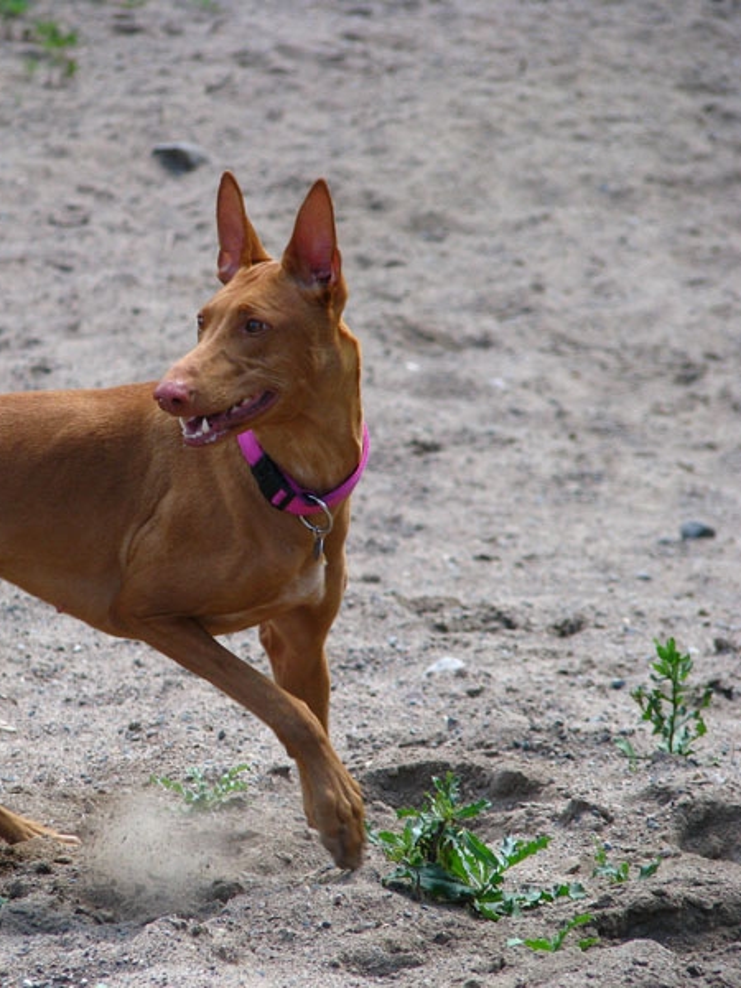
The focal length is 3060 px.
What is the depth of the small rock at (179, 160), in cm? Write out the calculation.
Opposite edges: (157, 162), (204, 152)
True size ≈ 29.5 cm
Apparent size = √((204 − 157)² + (162 − 152)²) = 48 px
Distance from the camera = focal length × true size / apparent size = 3060 × 29.5 / 48 = 1880.6 cm
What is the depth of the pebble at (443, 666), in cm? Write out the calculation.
Opposite edges: (425, 669), (466, 667)
True size ≈ 14.3 cm
Apparent size = √((466 − 425)² + (669 − 667)²) = 41 px
Distance from the camera = focal length × true size / apparent size = 3060 × 14.3 / 41 = 1067.3 cm
